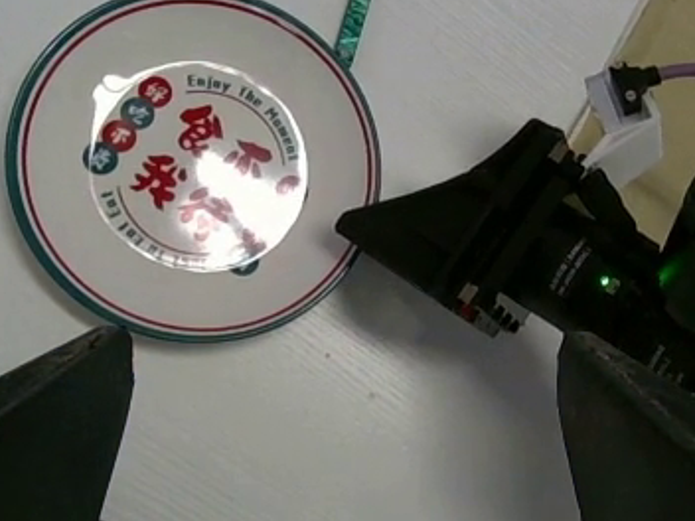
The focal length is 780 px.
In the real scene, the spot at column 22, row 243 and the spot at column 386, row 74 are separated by 23.3cm, point to point.
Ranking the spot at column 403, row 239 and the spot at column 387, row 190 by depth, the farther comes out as the spot at column 387, row 190.
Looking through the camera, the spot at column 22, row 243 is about 41.6cm away.
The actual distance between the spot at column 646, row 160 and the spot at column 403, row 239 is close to 13.3cm.
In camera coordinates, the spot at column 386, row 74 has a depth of 48.0cm.
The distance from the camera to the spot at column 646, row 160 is 39.7cm.
